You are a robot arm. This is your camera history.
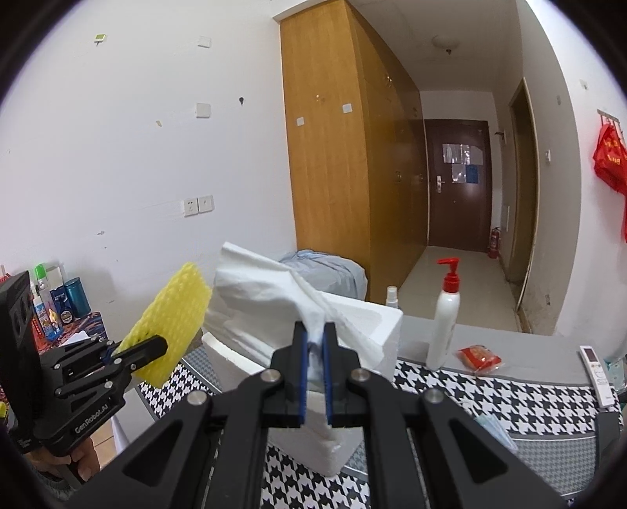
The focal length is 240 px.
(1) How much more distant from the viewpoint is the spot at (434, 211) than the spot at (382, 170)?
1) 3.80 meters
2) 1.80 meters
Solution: 2
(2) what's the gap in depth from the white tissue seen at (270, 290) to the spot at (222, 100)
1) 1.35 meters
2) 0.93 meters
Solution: 2
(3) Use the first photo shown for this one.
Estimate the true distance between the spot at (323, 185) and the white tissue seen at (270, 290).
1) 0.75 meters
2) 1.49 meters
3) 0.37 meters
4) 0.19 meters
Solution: 2
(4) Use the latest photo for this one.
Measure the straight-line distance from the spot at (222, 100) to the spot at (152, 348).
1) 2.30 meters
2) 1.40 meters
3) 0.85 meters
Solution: 2
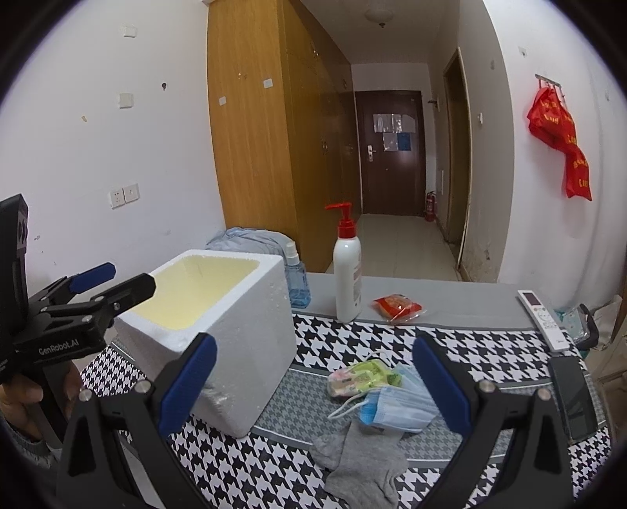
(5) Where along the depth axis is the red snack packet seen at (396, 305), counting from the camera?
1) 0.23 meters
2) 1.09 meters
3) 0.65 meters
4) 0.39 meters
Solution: 4
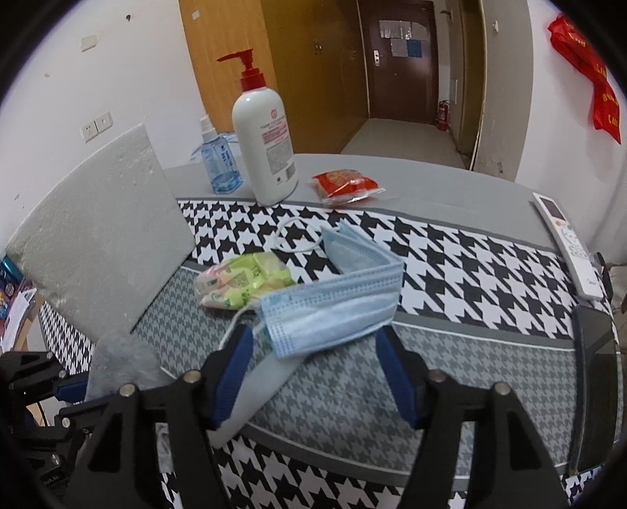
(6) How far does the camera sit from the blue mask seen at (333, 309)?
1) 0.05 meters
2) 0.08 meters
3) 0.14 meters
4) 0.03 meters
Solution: 3
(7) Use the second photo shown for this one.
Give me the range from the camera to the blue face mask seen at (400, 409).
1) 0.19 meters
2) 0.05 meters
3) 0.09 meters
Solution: 1
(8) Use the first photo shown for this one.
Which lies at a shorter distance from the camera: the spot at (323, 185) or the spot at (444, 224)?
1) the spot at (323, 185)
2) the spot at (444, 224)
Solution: 1
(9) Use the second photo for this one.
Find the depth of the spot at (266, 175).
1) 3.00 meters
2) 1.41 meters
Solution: 2
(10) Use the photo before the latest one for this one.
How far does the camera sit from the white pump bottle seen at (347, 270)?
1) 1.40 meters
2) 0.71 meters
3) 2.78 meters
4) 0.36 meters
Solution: 4
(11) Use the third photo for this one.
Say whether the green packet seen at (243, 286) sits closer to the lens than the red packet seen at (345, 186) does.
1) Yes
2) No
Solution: 1
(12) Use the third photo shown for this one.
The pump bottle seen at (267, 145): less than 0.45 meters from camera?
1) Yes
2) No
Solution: 1
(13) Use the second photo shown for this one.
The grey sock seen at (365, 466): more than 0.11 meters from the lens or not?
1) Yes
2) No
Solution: 1
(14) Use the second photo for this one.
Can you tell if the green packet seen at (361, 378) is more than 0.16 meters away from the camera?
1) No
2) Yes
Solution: 2
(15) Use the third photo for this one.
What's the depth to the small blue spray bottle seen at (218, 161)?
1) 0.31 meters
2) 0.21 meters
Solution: 1
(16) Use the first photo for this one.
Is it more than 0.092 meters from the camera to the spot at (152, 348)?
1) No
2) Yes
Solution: 2
